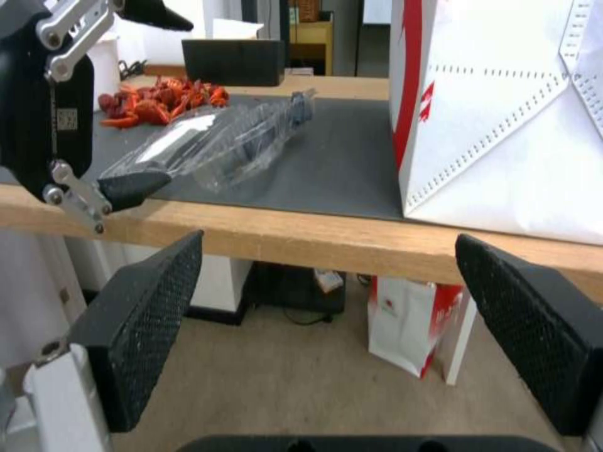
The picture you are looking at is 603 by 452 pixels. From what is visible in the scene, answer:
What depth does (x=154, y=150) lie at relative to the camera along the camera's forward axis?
0.34 m

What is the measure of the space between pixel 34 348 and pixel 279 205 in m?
1.32

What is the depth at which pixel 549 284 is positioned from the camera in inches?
3.34

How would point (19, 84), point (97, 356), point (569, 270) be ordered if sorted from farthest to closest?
point (569, 270), point (19, 84), point (97, 356)

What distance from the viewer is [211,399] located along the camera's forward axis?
1063 mm

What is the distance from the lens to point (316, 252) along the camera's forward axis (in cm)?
26.8

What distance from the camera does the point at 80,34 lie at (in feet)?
0.58

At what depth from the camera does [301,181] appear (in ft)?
1.12

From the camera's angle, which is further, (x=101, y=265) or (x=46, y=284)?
(x=101, y=265)

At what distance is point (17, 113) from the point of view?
17.5 centimetres

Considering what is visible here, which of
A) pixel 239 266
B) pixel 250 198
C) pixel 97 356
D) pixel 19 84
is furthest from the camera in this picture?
pixel 239 266

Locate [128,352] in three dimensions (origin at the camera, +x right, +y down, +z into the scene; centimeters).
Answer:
(-4.2, 2.2, 7.4)

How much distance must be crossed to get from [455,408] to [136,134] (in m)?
1.12

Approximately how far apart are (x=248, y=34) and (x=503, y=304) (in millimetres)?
768

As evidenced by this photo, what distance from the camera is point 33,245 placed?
102.8cm

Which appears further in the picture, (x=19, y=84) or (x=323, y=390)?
(x=323, y=390)

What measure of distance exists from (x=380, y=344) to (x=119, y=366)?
3.873ft

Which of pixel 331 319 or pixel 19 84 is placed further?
pixel 331 319

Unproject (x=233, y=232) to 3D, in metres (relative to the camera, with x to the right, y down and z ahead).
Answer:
(-0.061, 0.001, 0.273)

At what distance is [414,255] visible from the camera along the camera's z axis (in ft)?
0.83

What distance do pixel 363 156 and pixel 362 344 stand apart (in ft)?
3.08

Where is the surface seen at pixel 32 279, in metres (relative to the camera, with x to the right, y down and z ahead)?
(-0.937, 0.122, 1.064)

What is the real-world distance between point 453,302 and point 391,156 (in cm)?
77.6
